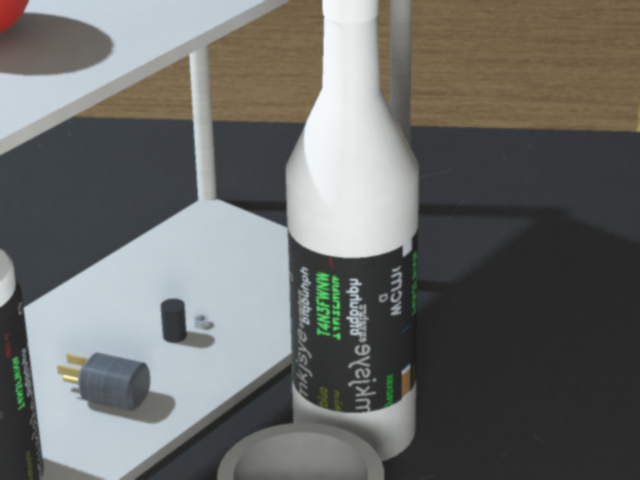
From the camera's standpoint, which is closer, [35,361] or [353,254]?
[353,254]

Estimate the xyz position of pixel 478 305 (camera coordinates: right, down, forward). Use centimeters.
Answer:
(10.9, 4.5, 125.3)

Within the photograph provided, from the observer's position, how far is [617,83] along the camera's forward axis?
10.674ft

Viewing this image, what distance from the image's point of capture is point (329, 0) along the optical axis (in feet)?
3.20

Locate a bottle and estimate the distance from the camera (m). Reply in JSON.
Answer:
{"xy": [354, 246], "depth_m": 1.025}

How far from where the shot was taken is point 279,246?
130.6cm

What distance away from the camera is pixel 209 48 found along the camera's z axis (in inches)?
133.92

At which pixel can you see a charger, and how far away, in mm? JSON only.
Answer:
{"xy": [108, 379], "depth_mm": 1133}

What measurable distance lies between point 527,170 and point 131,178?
1.003 ft

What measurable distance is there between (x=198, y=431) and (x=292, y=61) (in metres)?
2.25

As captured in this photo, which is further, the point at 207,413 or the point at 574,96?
the point at 574,96

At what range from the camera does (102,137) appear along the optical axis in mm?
1465

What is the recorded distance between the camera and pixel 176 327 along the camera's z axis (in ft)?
3.94

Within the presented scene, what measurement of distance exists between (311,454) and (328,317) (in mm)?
82

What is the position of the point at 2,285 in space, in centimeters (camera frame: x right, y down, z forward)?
(-17.3, 2.5, 99.6)

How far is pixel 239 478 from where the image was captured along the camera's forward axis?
1.05 metres

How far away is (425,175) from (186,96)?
73.74 inches

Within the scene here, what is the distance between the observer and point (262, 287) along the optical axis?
4.139ft

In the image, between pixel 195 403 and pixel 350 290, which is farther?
pixel 195 403
